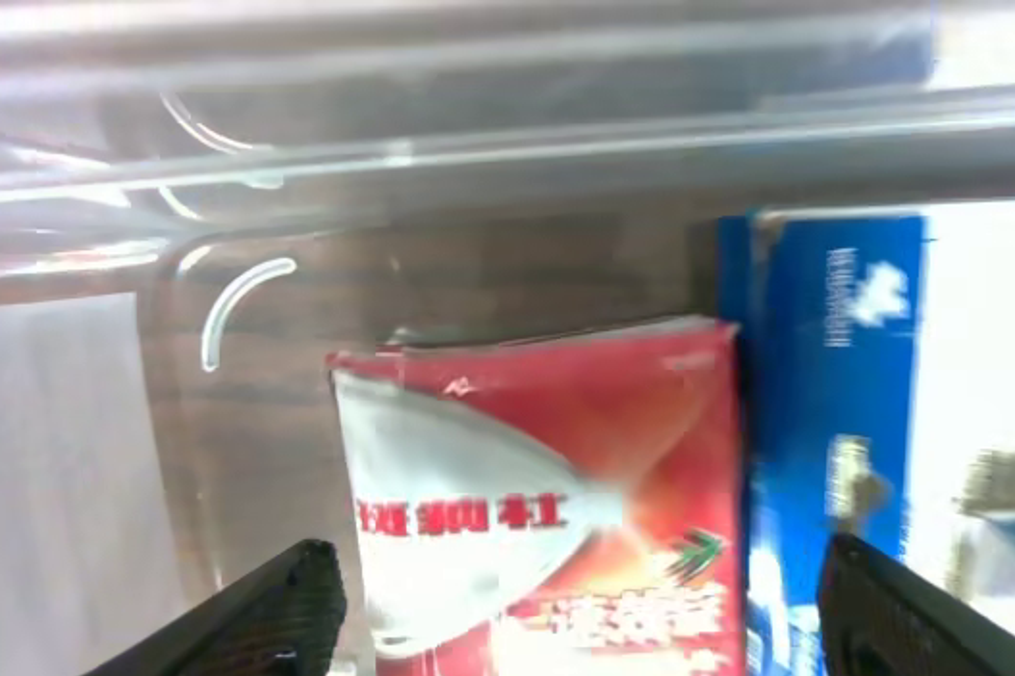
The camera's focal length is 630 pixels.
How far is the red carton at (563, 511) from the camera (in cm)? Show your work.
Real span ≈ 6.3 cm
Opposite edges: (356, 521), (735, 503)
Apparent span = √((735 - 356)² + (521 - 503)²) = 379 px
Distance = focal length × real span / apparent span = 630 × 6.3 / 379 = 10.5 cm
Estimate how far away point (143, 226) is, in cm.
13.5
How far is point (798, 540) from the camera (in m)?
0.110
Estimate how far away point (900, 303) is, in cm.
10.4
